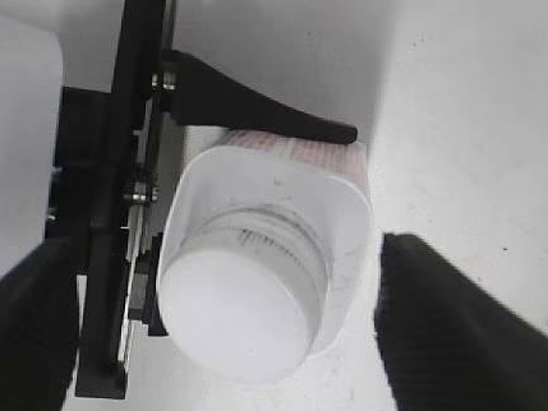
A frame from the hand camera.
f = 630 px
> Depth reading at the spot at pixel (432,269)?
10.4 centimeters.
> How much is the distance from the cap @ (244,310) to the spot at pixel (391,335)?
4.2 centimeters.
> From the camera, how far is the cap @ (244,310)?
14.7 centimeters.
